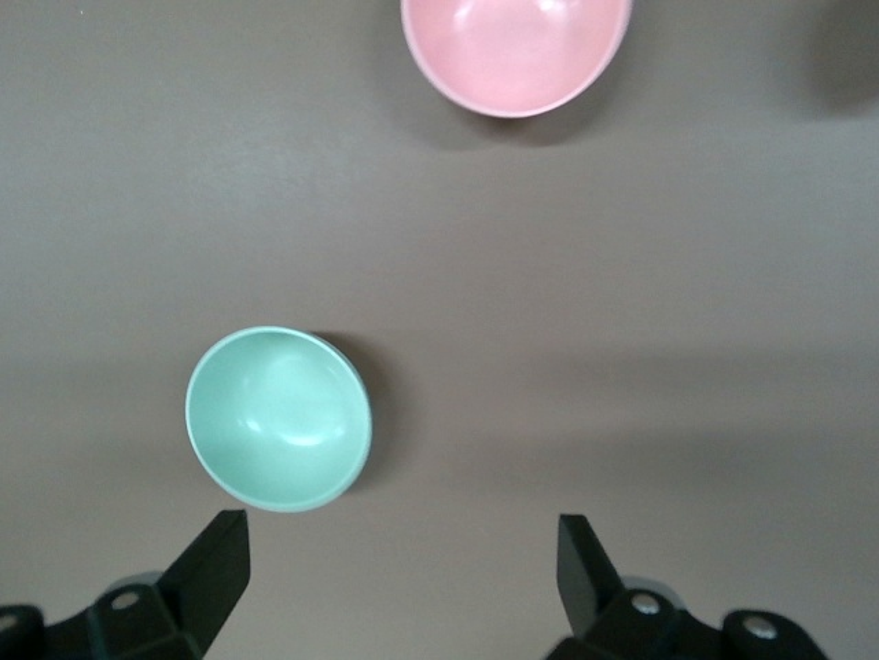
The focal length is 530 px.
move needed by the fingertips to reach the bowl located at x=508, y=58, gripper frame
0.058 meters right / 0.222 meters up / 0.224 meters forward
